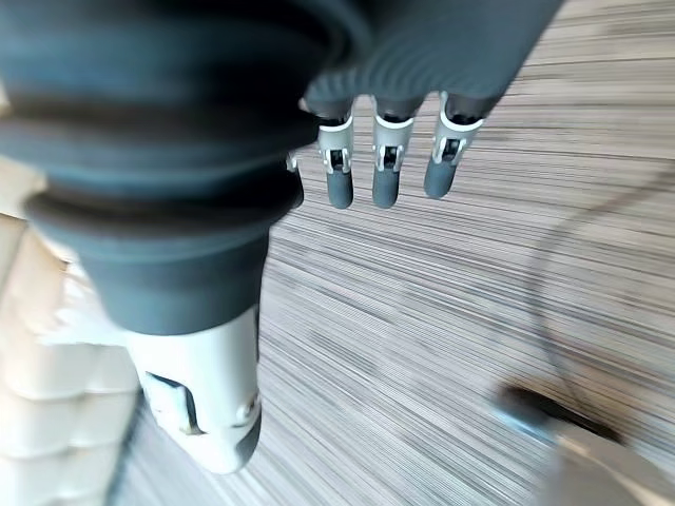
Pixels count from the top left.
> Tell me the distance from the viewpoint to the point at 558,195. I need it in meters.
0.561 m.
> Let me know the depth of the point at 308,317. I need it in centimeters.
83.9 cm.
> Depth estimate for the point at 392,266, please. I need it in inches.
28.6 in.
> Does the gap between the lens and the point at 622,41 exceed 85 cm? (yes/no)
No.
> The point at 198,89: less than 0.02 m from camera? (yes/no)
No.
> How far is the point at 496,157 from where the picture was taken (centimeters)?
63.1 cm.
